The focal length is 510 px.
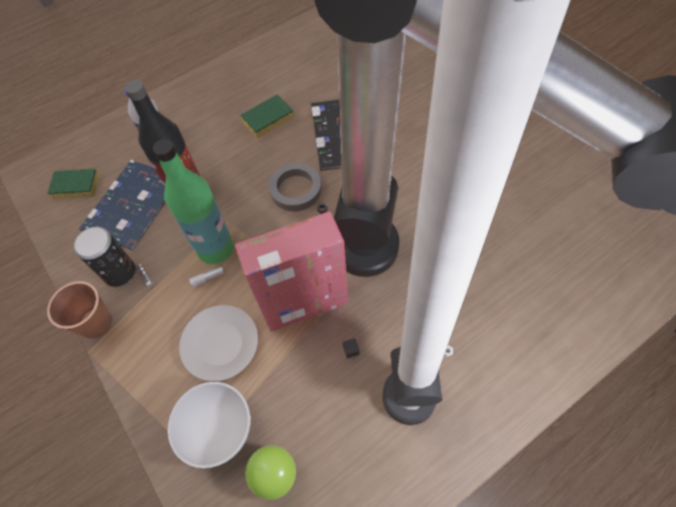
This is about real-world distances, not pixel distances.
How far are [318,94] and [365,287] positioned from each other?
52.0 centimetres

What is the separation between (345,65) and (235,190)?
21.82 inches

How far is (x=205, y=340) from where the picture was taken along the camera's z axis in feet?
2.992

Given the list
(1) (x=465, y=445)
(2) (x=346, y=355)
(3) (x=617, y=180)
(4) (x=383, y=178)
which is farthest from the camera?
(2) (x=346, y=355)

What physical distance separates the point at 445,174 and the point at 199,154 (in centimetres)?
93.5

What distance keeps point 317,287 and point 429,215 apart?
1.665 ft

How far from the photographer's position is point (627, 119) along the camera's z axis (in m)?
0.523

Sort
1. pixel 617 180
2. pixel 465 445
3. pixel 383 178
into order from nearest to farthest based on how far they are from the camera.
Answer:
pixel 617 180
pixel 383 178
pixel 465 445

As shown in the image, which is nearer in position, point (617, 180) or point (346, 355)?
point (617, 180)

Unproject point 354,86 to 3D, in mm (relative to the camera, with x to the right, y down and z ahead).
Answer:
(19, -196, 596)

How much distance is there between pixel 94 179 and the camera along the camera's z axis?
42.97 inches

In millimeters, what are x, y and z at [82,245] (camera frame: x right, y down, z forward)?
(-449, -13, 885)

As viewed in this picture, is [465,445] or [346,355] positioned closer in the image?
[465,445]

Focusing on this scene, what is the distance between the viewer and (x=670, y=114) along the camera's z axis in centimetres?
52.9

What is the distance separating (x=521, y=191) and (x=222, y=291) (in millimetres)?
631

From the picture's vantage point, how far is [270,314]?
85.5 centimetres

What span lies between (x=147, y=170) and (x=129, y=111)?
5.22 inches

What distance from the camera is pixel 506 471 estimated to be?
1.373 meters

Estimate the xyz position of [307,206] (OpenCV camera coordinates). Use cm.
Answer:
(-6.3, -9.6, 104.3)

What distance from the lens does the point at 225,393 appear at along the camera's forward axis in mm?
840

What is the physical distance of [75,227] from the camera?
105.3 centimetres

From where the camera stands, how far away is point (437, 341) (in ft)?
1.741

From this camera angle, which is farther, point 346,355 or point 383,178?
point 346,355
